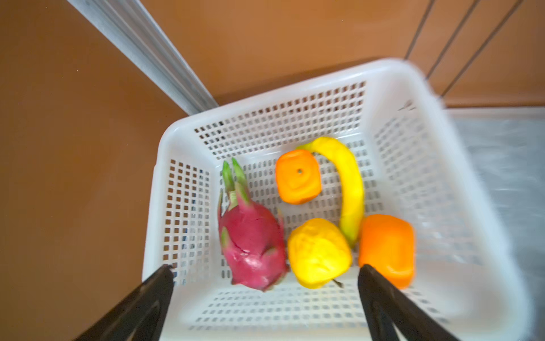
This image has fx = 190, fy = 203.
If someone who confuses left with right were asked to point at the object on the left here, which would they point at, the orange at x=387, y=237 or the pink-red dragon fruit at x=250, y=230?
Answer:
The orange
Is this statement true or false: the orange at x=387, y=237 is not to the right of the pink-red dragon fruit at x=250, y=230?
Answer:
False
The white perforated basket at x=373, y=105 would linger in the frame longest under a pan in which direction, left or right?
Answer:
Right
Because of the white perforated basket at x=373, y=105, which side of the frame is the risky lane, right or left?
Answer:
Right
